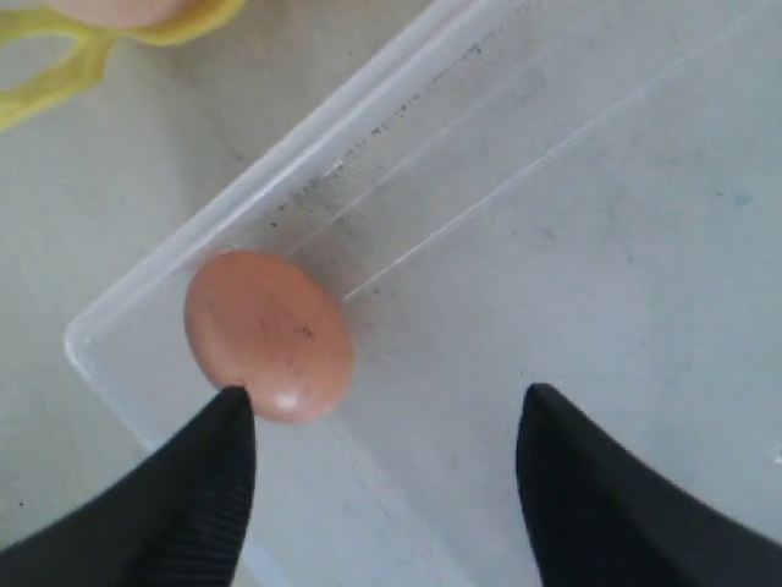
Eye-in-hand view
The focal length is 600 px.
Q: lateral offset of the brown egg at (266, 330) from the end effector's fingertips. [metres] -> Approximately 0.033 m left.
